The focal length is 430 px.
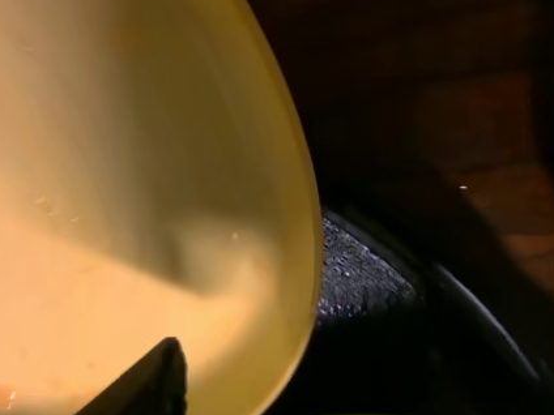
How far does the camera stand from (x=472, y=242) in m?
0.116

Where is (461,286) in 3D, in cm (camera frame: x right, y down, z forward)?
(5.2, 2.2, 11.8)

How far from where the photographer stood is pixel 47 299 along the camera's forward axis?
0.371 ft

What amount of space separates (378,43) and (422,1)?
1.3cm

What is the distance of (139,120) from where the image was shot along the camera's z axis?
0.093 meters

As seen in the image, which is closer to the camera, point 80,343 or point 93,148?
point 93,148

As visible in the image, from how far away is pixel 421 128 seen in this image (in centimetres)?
10.6

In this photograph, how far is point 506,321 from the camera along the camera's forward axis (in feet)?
0.410

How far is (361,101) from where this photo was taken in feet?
0.345

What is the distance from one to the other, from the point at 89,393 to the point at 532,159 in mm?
140

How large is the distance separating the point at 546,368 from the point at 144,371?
0.121m

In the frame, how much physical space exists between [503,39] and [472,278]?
0.209 feet

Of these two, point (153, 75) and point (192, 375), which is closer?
point (153, 75)

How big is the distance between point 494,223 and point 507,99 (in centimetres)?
3.3

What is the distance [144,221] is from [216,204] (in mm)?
18

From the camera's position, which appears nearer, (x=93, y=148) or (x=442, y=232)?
(x=93, y=148)

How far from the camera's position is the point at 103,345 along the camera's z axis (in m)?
0.117

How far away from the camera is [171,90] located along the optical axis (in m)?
0.090

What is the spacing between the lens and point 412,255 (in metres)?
0.116

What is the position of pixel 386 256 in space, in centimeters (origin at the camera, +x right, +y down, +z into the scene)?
(3.0, 1.4, 11.7)

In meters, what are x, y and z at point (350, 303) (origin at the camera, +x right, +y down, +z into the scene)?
(0.021, 0.028, 0.122)
